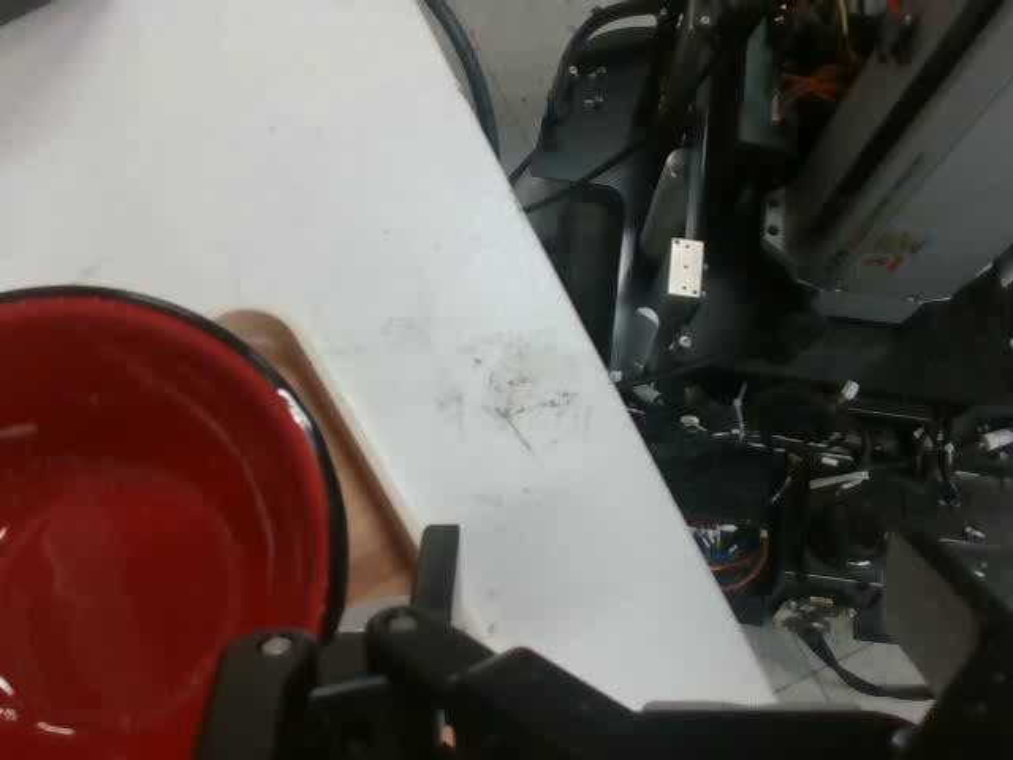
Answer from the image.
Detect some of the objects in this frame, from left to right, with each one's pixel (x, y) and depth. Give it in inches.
- red bowl: [166, 497]; 12.0 in
- wooden tray: [382, 554]; 12.2 in

